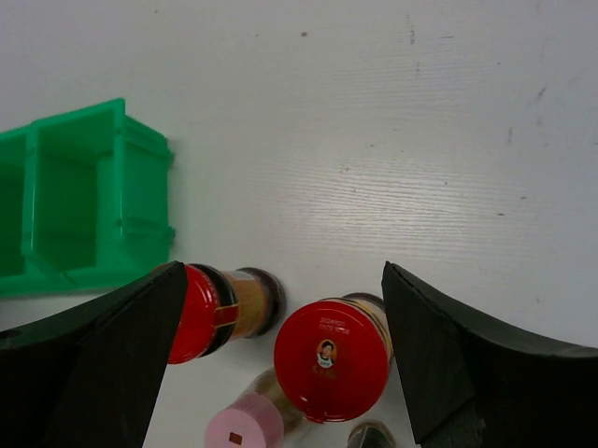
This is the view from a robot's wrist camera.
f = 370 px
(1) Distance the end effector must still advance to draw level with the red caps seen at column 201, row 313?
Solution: about 0.023 m
